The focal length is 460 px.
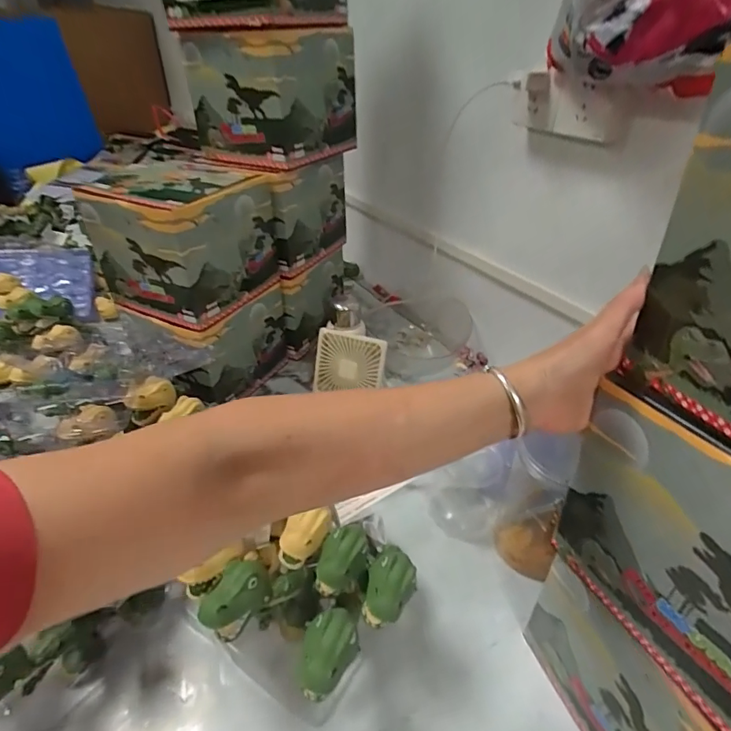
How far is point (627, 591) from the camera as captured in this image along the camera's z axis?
364 millimetres

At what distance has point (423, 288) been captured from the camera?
42.30 inches

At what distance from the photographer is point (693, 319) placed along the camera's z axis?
0.278m

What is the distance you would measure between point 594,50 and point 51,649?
0.857m

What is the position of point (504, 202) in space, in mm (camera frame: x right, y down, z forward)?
(338, -397, 1112)

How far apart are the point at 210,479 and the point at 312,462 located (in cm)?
5.4

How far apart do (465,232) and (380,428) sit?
1.109 m

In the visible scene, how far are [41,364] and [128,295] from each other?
0.171m

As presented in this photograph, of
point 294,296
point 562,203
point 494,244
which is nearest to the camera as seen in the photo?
point 294,296

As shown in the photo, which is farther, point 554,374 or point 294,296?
point 294,296

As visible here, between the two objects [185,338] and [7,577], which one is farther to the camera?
[185,338]

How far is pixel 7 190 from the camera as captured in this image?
1.664m

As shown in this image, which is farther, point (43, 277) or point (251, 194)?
point (43, 277)

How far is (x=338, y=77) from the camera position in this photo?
788 millimetres

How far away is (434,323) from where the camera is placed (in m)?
1.146

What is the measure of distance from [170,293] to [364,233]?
0.668 meters

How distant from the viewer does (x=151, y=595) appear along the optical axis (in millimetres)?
576

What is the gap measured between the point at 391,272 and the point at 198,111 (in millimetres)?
613

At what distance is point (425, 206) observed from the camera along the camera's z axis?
1290mm

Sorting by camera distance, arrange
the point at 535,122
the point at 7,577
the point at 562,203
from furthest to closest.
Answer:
the point at 562,203
the point at 535,122
the point at 7,577

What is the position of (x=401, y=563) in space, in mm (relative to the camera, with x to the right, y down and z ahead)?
(36, 200, 462)

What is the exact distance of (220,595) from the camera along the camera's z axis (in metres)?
0.429

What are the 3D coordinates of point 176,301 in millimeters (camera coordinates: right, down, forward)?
(-302, -103, 728)
